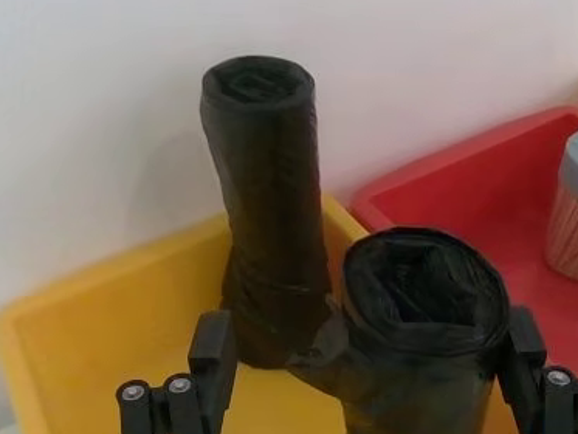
Question: How far does the camera sit from the spot at pixel x=2, y=389?
A) 78 mm
B) 39 mm
C) 159 mm
D) 324 mm
Answer: D) 324 mm

Question: How far does the camera sit from the spot at pixel x=10, y=265?
A) 73 mm
B) 147 mm
C) 293 mm
Answer: C) 293 mm

Question: How far does the camera sit from the garbage bag at pixel x=416, y=349?
A) 92 mm
B) 240 mm
C) 57 mm
D) 149 mm
Answer: D) 149 mm

Question: How far does the camera sit from the spot at pixel x=2, y=340?
A) 432 mm
B) 1006 mm
C) 660 mm
D) 284 mm
Answer: D) 284 mm

Question: How far does the camera sit from the spot at pixel x=264, y=213?
A) 269 mm
B) 460 mm
Answer: A) 269 mm

Question: How far does the camera sit from the spot at pixel x=276, y=256?
A) 533 mm
B) 282 mm
C) 1008 mm
D) 149 mm
Answer: B) 282 mm

